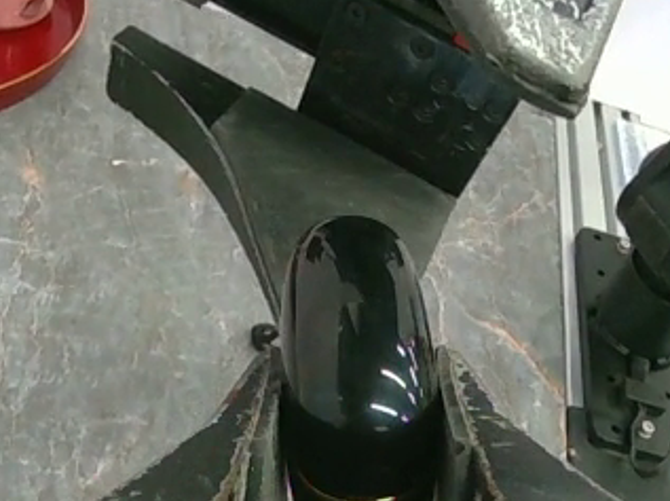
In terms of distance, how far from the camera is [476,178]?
659 millimetres

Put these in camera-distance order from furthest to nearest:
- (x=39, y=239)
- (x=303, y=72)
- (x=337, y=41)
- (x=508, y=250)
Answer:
(x=303, y=72) → (x=508, y=250) → (x=39, y=239) → (x=337, y=41)

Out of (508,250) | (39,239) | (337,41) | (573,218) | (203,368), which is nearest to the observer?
(337,41)

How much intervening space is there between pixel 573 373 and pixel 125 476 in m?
0.289

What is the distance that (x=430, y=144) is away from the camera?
21.4 centimetres

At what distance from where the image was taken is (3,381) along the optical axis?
434 mm

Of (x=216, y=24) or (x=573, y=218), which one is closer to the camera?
(x=573, y=218)

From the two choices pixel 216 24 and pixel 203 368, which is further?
pixel 216 24

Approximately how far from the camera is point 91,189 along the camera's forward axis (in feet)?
1.796

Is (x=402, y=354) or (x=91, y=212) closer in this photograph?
(x=402, y=354)

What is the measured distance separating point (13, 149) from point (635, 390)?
0.434 meters

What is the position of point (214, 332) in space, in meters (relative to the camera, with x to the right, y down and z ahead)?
(-0.070, 0.048, 0.490)

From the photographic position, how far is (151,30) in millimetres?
693

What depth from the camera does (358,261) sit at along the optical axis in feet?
0.409

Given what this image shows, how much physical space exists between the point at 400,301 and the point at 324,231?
0.066 feet

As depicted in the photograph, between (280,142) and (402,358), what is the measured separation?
0.107 metres

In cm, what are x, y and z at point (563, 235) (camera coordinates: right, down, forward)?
(17.7, -1.1, 63.6)

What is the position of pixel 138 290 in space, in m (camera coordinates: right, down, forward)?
(-0.116, 0.024, 0.498)

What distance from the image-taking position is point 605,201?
682 mm

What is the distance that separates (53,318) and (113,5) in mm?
339

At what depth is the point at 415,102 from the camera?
0.683 ft

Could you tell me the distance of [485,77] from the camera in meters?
0.197

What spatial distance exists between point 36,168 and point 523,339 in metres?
0.339
